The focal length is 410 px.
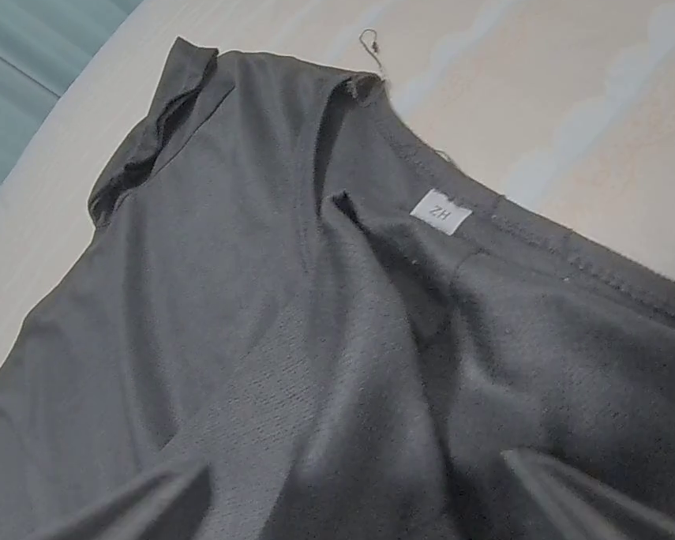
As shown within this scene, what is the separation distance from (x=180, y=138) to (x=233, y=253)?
0.142m

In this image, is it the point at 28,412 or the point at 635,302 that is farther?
the point at 28,412

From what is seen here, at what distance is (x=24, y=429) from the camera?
26.3cm

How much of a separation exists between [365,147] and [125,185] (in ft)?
0.691

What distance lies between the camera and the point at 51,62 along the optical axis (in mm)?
1242

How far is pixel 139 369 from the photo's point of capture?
0.186m

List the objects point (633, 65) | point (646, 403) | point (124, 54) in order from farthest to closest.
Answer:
point (124, 54) > point (633, 65) > point (646, 403)

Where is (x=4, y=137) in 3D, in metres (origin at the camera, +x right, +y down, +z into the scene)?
(-1.368, -0.527, 1.343)

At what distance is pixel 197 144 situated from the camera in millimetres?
260

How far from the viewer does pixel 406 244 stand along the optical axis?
0.124m

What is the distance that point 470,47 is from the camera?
0.161 meters

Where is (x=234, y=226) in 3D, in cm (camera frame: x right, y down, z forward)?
(-5.0, -2.1, 19.6)

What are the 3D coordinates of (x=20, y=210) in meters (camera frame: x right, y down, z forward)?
(-0.621, -0.111, 0.674)

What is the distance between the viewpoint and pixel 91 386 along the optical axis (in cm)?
22.1

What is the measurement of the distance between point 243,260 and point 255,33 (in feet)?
0.735

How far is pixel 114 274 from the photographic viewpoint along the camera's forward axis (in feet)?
0.853

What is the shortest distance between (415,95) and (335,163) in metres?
0.047

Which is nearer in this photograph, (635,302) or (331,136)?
(635,302)

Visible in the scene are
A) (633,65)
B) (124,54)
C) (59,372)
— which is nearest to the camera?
(633,65)

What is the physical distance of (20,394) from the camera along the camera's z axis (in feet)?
0.957

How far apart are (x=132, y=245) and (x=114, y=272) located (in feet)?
0.098

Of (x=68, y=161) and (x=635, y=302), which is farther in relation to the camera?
(x=68, y=161)

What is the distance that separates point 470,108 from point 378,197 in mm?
51
